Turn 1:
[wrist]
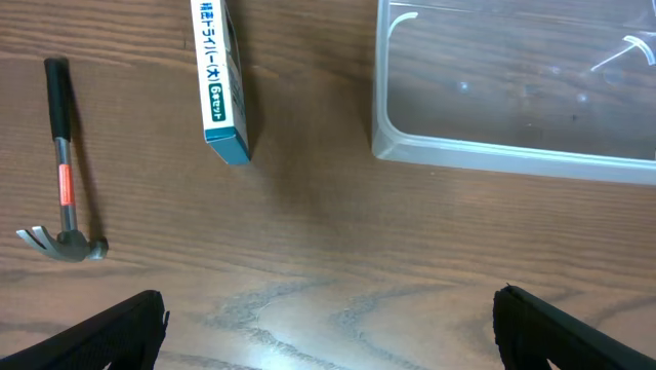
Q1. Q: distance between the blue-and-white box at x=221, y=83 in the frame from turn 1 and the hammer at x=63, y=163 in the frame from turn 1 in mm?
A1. Roughly 156 millimeters

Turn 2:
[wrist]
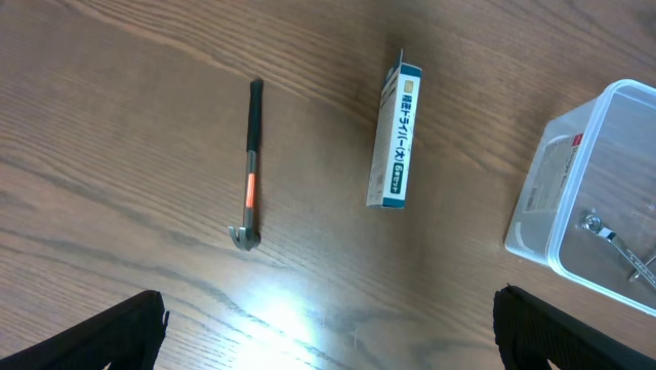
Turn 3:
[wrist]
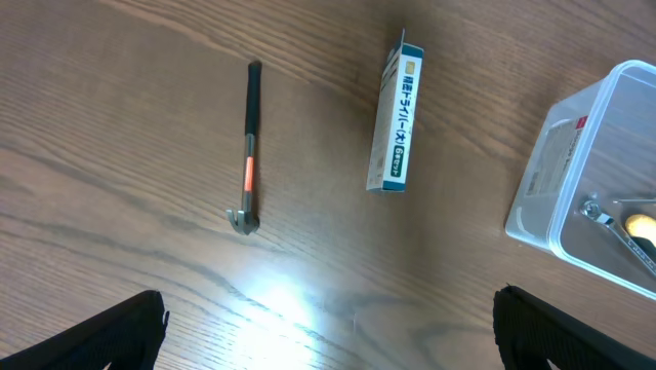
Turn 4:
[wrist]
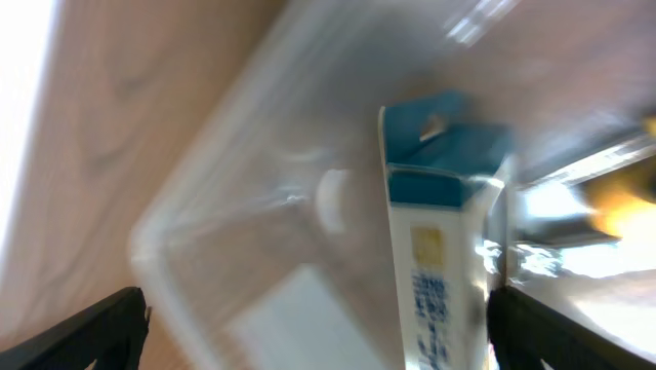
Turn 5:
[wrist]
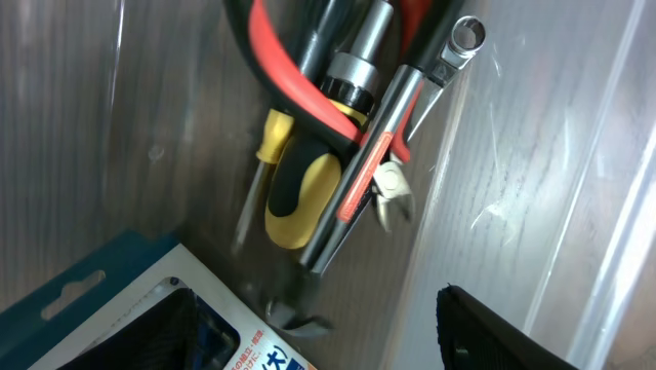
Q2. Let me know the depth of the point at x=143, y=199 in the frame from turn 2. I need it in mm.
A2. Roughly 367 millimeters

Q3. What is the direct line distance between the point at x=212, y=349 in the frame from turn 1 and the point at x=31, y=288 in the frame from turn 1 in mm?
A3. Roughly 161 millimeters

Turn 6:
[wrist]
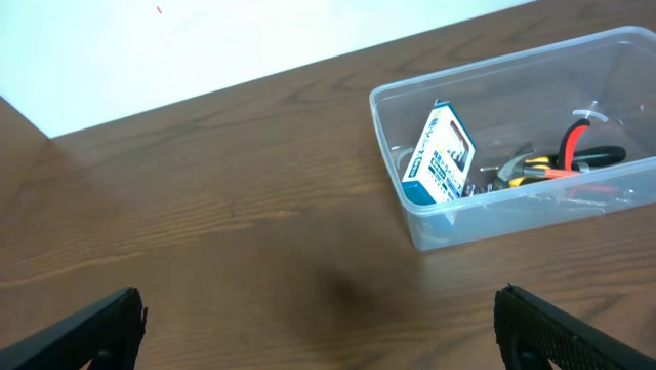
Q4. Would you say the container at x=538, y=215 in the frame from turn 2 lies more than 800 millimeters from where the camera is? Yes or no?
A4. No

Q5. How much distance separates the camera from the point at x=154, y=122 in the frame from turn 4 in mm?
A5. Roughly 260 millimeters

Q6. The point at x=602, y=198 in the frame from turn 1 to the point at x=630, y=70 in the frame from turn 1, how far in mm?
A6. Roughly 139 millimeters

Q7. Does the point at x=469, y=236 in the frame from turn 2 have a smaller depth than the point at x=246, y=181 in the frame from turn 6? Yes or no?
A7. Yes

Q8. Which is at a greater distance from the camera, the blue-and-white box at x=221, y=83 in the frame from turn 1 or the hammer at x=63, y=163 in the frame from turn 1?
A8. The hammer

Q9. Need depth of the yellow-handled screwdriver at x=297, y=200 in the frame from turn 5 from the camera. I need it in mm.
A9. Roughly 136 millimeters

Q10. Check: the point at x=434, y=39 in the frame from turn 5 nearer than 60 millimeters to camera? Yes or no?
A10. No

